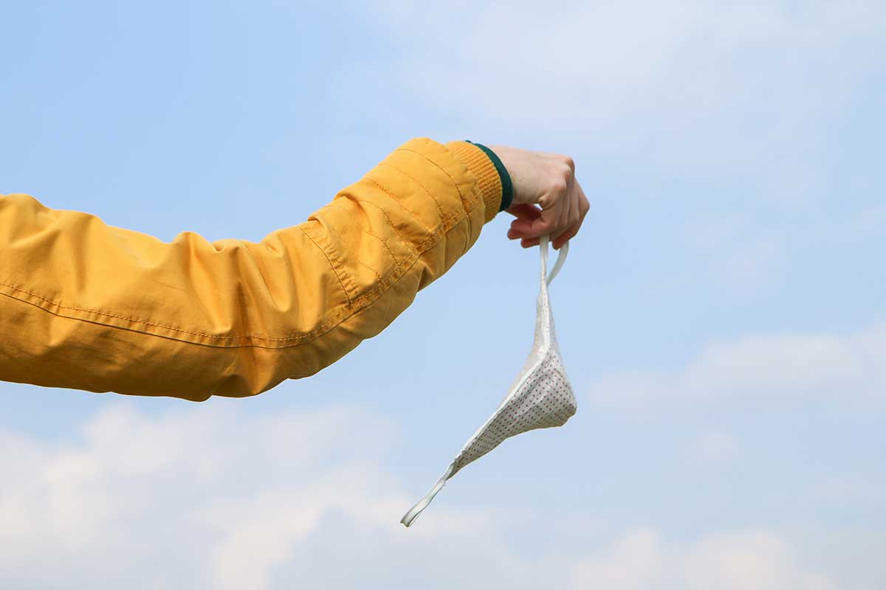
i need the depth for the ribbed cuff at <481, 174>
Report lengths in m. Number only.
1.66

